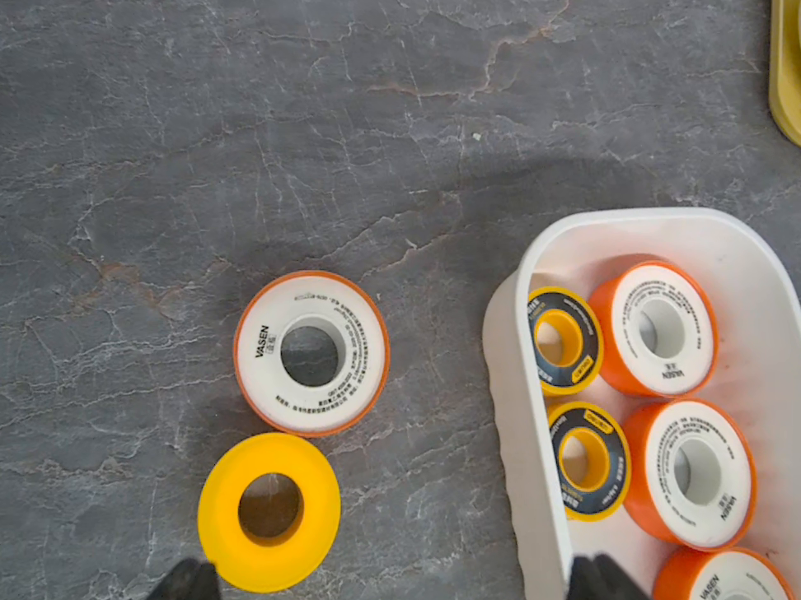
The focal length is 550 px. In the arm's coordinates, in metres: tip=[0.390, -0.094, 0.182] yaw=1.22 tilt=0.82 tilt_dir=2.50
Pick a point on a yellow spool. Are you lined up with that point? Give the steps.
Yellow spool: at (262, 565)
Where the gripper would land, going straight down: (284, 505)
Gap right in the image ≈ -0.010 m
Gap up in the image ≈ -0.019 m
Image right, in the arm's axes = (cos(yaw), sin(yaw)) = (cos(1.22), sin(1.22)) = (0.344, 0.939)
Image up, in the arm's axes = (-sin(yaw), cos(yaw)) = (-0.939, 0.344)
Move = gap right × image right + gap up × image up = -0.010 × (0.344, 0.939) + (-0.019) × (-0.939, 0.344) = (0.014, -0.016) m
Goal = tip + move = (0.390, -0.094) + (0.014, -0.016) = (0.404, -0.110) m
Length of the move = √(0.014² + (-0.016)²) = 0.021 m
Lined up (within 0.02 m)? 0.021 ≥ 0.02, so no
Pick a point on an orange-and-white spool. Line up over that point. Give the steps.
Orange-and-white spool: at (317, 300)
Where the gripper would land, going straight down: (284, 505)
Gap right in the image ≈ 0.008 m
Gap up in the image ≈ 0.085 m
Image right, in the arm's axes = (cos(yaw), sin(yaw)) = (cos(1.22), sin(1.22)) = (0.344, 0.939)
Image up, in the arm's axes = (-sin(yaw), cos(yaw)) = (-0.939, 0.344)
Move = gap right × image right + gap up × image up = 0.008 × (0.344, 0.939) + 0.085 × (-0.939, 0.344) = (-0.077, 0.037) m
Goal = tip + move = (0.390, -0.094) + (-0.077, 0.037) = (0.313, -0.057) m
Length of the move = √((-0.077)² + 0.037²) = 0.085 m
Lined up to begin with (within 0.02 m)? 0.085 ≥ 0.02, so no
